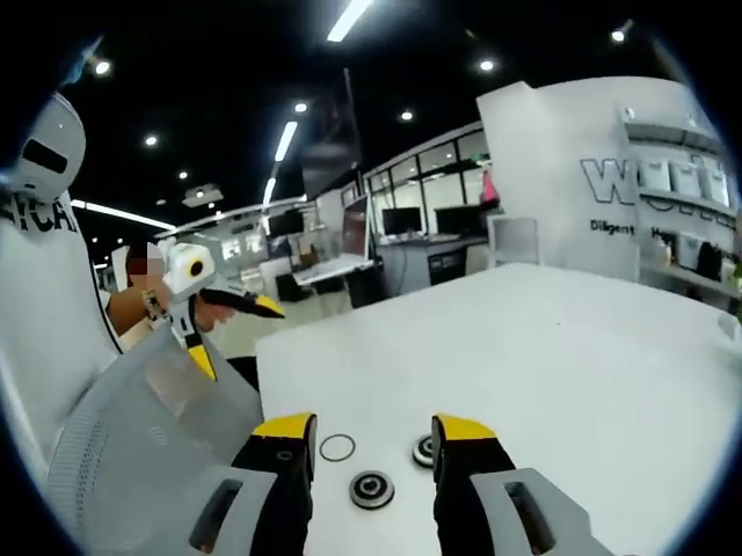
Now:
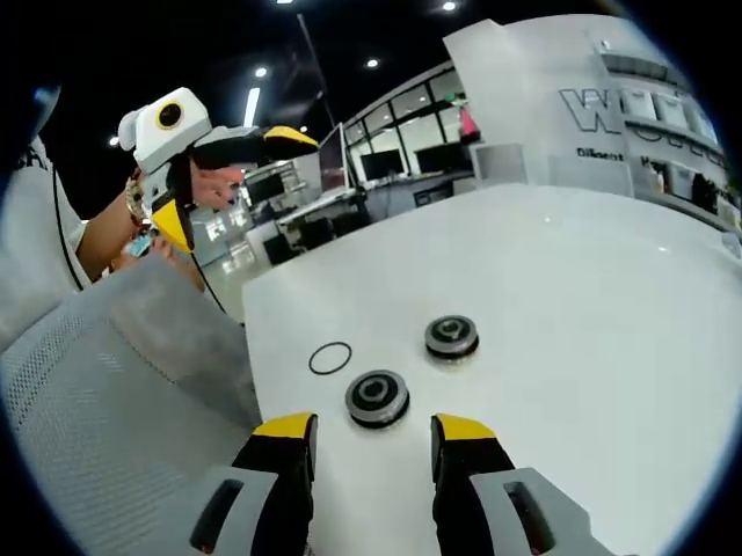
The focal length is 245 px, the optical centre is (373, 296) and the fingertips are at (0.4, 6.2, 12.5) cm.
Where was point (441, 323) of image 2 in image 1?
[426, 440]
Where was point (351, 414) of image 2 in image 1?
[352, 497]
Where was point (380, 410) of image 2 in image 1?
[374, 501]
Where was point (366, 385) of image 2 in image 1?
[365, 482]
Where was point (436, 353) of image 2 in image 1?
[422, 464]
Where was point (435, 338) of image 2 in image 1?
[420, 453]
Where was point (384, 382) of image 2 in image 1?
[378, 482]
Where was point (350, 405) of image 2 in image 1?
[352, 492]
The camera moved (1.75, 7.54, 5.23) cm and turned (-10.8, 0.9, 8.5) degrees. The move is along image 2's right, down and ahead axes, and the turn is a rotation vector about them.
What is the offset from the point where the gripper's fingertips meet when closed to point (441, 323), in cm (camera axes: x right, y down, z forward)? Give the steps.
In image 1: (426, 440)
Lens distortion: too large to triangulate
Estimated depth ≈ 19.3 cm
Right of the camera = (x − centre x) × depth ÷ focal length = (441 − 373) × 19.3 ÷ 245 = 5.4 cm
Down from the camera = (y − centre y) × depth ÷ focal length = (323 − 296) × 19.3 ÷ 245 = 2.1 cm
From the fingertips = (right, down, depth) − fingertips = (5.4, 2.1, 19.3) − (0.4, 6.2, 12.5) = (5.0, -4.1, 6.8) cm
Is that point where the fingertips would close? no
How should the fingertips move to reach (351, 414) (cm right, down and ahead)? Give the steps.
In image 1: (352, 497)
Lens distortion: too large to triangulate
Estimated depth ≈ 14.4 cm
Right of the camera ≈ -1.4 cm
Down from the camera ≈ 7.5 cm
From the fingertips = (right, down, depth) − fingertips = (-1.4, 7.5, 14.4) − (0.4, 6.2, 12.5) = (-1.8, 1.3, 1.9) cm
Is that point where the fingertips would close? no
